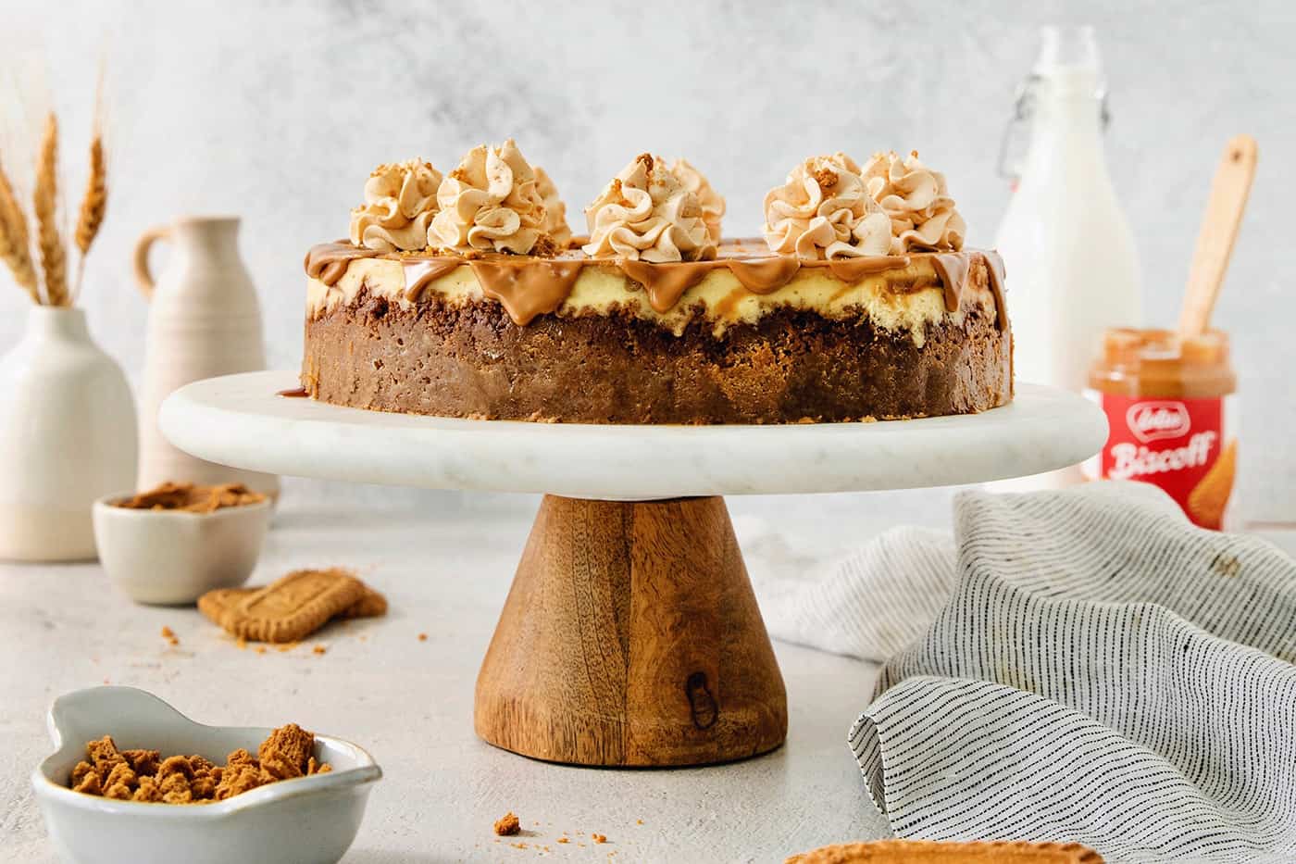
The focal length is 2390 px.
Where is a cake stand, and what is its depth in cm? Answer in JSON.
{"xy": [626, 541], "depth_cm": 85.6}
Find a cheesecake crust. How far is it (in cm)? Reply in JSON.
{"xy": [650, 368], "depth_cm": 80.3}
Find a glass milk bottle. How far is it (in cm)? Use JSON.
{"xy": [1065, 222], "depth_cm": 118.2}
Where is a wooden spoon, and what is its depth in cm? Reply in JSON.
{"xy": [1218, 233], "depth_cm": 117.5}
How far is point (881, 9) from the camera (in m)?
1.297
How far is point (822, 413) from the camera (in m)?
0.809
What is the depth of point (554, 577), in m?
0.863
